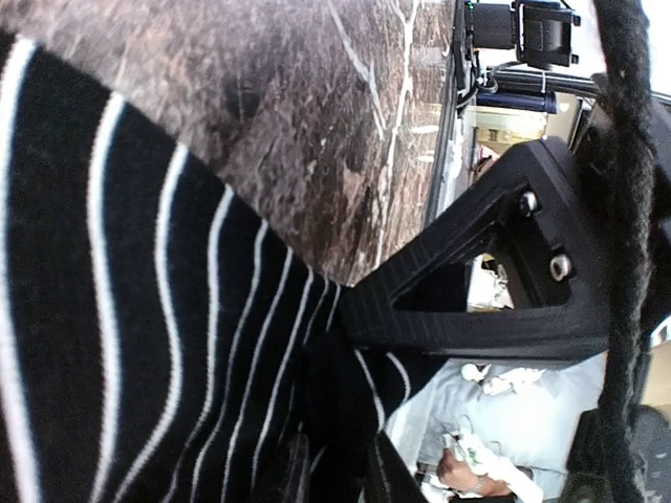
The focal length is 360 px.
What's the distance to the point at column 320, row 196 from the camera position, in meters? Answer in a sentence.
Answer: In this image, the depth of the point at column 320, row 196 is roughly 0.092 m.
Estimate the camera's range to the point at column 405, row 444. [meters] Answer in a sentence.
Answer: Seen from the camera, the point at column 405, row 444 lies at a depth of 0.342 m.
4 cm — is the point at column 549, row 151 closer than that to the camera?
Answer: No.
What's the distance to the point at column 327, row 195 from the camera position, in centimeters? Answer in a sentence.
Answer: The camera sees the point at column 327, row 195 at a depth of 9.7 cm.
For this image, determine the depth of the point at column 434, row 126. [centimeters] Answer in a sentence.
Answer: The camera is separated from the point at column 434, row 126 by 24.5 cm.
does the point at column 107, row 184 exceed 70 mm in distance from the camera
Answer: No.
